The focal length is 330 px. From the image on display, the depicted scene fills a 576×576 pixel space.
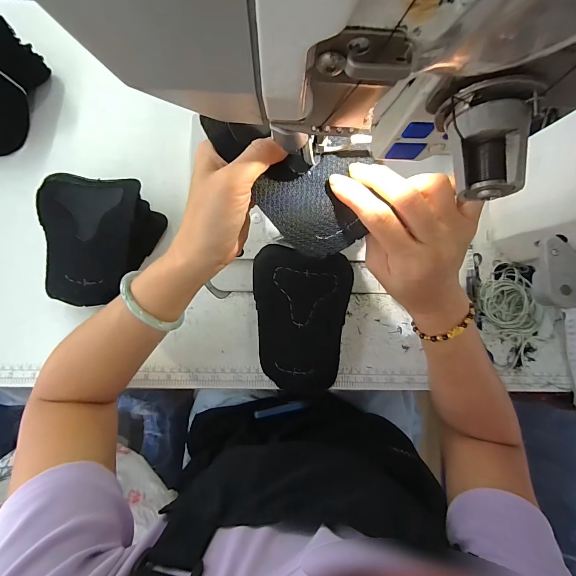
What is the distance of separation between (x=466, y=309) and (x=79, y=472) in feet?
1.076

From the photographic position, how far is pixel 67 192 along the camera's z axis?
35.9cm

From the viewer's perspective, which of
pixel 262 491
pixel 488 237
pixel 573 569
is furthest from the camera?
pixel 573 569

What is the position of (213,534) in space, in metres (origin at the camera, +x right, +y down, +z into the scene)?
(-0.050, 0.166, 0.219)

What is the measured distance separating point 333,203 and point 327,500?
0.734ft

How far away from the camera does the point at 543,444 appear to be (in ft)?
2.085

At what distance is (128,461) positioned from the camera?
1.578 ft

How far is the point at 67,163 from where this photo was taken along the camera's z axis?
0.441 m

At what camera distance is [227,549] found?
8.23 inches

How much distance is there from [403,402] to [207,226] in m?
0.518

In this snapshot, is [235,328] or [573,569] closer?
[235,328]

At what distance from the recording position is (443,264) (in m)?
0.213

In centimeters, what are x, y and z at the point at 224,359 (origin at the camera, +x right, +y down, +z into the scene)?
(-7.6, 8.5, 38.9)

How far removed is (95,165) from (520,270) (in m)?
0.574

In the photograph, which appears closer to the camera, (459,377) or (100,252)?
(459,377)

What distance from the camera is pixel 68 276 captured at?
0.362m

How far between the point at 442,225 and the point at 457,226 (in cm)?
1.3

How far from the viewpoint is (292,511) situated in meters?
0.244

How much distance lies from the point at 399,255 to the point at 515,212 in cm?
25.9

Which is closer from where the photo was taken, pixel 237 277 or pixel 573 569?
pixel 237 277

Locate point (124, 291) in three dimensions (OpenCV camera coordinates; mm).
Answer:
(-132, 3, 262)

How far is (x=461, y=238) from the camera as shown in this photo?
0.217 m

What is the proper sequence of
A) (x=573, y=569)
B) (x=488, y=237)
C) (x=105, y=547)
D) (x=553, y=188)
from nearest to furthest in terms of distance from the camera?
(x=105, y=547), (x=553, y=188), (x=488, y=237), (x=573, y=569)
